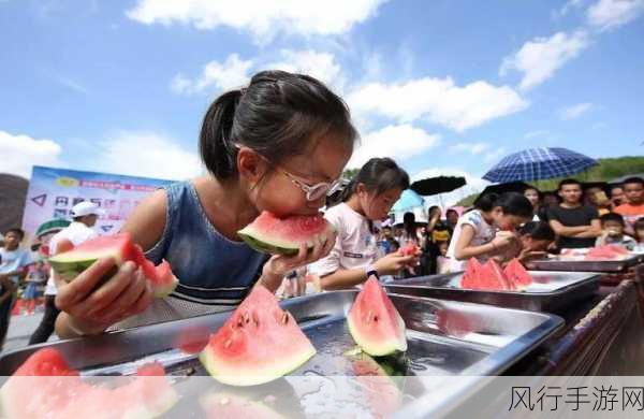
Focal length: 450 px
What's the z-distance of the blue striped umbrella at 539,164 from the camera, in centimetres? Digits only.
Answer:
444
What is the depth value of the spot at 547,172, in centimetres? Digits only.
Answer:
444
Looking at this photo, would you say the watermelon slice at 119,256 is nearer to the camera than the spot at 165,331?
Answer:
yes
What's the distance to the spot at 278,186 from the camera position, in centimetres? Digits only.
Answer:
85
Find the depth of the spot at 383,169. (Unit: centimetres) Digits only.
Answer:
165
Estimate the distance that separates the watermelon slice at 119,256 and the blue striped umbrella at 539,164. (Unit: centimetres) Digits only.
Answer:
458
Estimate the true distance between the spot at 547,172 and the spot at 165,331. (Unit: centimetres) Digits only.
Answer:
451
